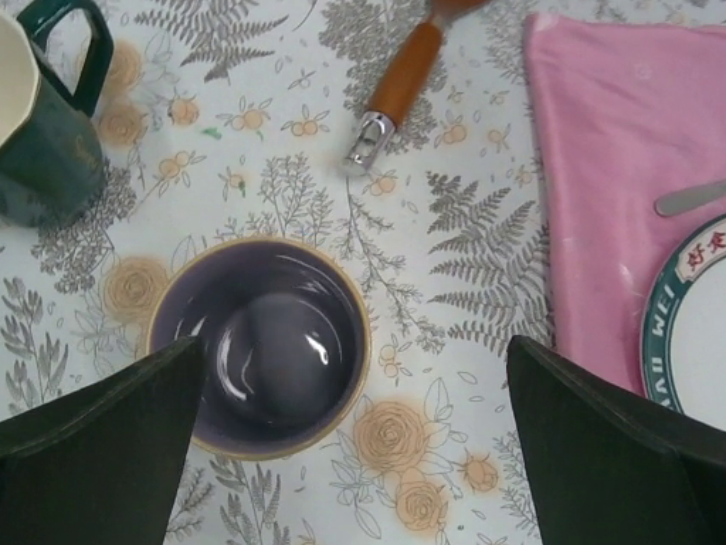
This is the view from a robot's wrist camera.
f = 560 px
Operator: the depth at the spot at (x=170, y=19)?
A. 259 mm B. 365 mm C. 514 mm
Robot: B
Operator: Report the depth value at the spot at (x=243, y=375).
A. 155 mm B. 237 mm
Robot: B
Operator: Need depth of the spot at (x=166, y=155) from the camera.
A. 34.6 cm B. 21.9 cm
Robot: A
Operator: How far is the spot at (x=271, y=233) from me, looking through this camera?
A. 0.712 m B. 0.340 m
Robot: B
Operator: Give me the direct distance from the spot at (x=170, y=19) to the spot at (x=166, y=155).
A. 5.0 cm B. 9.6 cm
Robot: B
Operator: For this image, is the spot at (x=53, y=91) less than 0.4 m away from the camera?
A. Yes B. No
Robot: A
